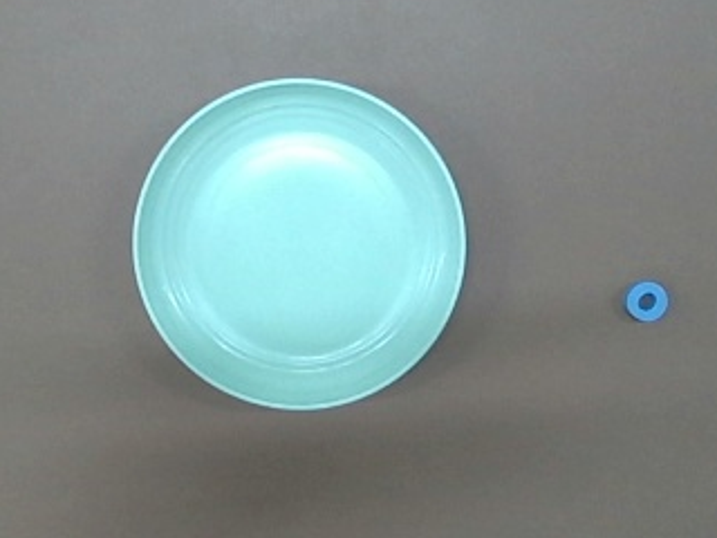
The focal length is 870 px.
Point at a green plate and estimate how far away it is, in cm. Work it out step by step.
Pixel: (296, 216)
Edge pixels: (300, 79), (300, 409)
Span in the image = 409 − 79 = 330 px
Physical span ≈ 19.7 cm
Depth = focal length × physical span / span in the image = 870 × 19.7 / 330 = 51.9 cm
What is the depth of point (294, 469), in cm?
55.8
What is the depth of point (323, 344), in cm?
54.0
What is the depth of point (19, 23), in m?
0.528
